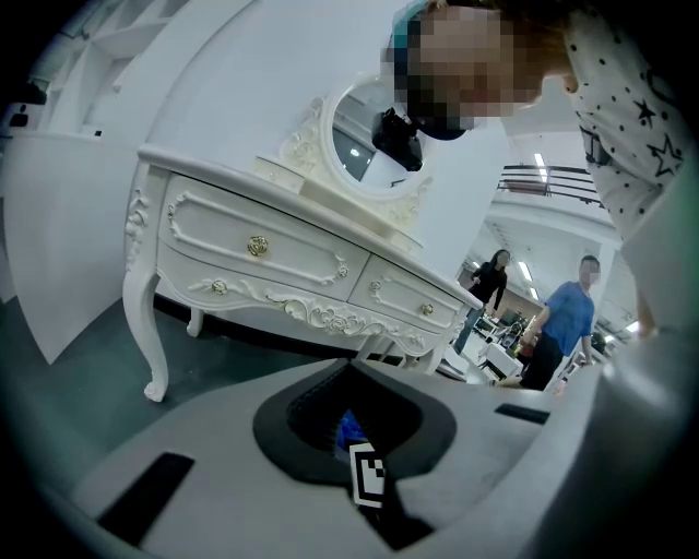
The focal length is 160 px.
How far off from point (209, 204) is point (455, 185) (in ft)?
3.395

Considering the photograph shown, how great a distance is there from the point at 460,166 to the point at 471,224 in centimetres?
36.4

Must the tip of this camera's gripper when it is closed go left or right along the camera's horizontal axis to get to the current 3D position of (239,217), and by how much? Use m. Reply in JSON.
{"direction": "left", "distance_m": 0.171}

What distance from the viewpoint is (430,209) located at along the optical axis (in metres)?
0.737

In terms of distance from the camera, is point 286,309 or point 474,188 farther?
point 474,188

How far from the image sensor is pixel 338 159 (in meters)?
0.541

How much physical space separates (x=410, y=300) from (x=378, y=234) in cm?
32.5

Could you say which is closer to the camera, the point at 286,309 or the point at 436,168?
the point at 286,309

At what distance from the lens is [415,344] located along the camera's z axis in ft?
1.463

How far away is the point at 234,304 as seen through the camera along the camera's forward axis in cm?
26.8

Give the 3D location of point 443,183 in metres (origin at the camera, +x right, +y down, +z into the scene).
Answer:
(0.485, -0.489, 0.704)

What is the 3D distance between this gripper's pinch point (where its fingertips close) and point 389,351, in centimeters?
108.5

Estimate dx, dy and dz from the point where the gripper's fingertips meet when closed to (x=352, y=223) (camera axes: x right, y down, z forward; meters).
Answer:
(-0.002, -0.150, 0.164)

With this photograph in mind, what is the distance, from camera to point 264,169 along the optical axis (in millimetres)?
406

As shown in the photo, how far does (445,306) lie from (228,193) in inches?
20.79

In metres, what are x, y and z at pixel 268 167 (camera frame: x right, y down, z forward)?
(-0.238, -0.333, 0.406)

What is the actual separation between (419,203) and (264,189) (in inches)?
28.30

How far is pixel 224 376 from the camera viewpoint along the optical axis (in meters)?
0.567

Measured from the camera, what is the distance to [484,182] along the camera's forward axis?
2.581 ft

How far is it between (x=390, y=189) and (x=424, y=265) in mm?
468

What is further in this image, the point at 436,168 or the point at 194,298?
the point at 436,168

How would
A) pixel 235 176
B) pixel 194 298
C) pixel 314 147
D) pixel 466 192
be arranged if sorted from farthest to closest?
pixel 466 192 → pixel 314 147 → pixel 194 298 → pixel 235 176

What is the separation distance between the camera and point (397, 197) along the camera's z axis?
0.663 m

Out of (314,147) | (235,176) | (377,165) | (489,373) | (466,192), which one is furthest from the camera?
(489,373)

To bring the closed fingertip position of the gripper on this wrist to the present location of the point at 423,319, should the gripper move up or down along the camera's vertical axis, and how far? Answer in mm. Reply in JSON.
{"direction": "down", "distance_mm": 53}

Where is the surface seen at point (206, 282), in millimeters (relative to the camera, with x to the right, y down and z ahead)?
(-239, 4, 229)

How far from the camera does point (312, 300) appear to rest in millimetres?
324
